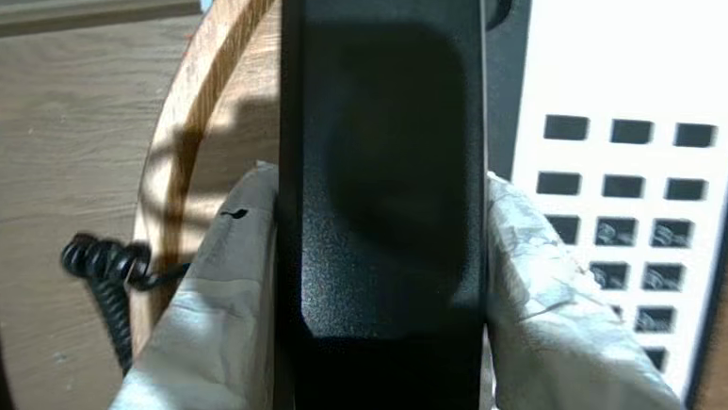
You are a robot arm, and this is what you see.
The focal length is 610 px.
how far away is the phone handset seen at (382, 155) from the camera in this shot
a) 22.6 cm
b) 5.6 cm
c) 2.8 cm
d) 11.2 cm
d) 11.2 cm
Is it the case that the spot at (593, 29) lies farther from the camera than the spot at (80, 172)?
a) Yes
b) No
b) No
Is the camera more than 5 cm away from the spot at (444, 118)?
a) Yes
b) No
a) Yes
